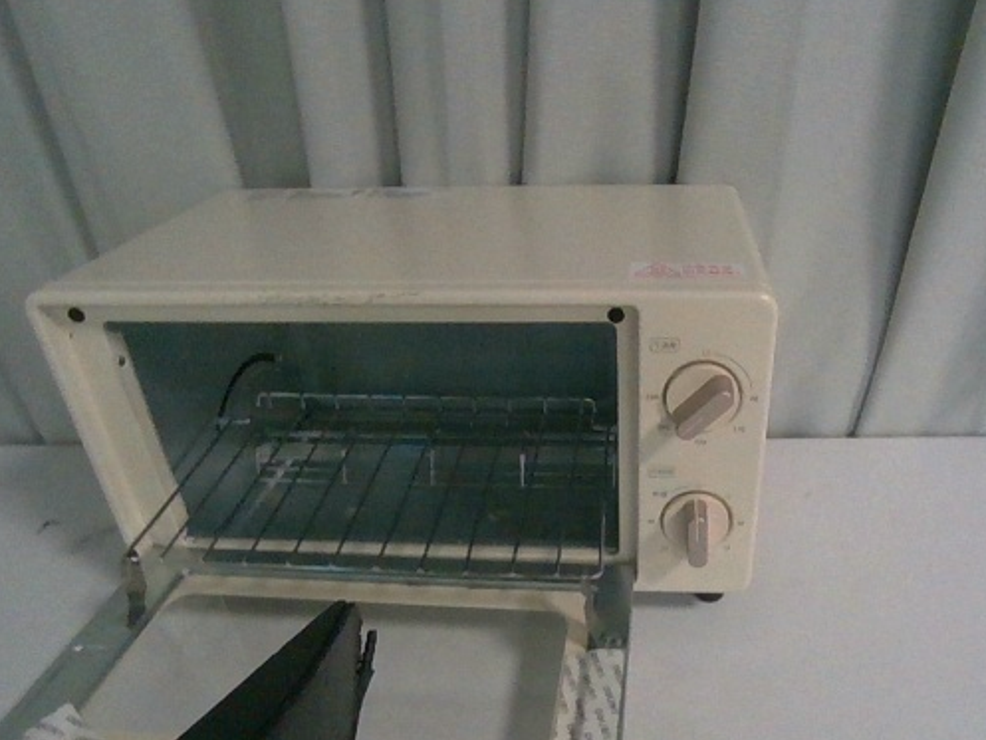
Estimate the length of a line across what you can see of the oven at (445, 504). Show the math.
True size ≈ 35.1 cm
Edges: (97, 469), (752, 535)
Apparent size = √((752 − 97)² + (535 − 469)²) = 658 px
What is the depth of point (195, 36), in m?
0.489
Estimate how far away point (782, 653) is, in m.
0.436
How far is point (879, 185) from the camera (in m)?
0.525
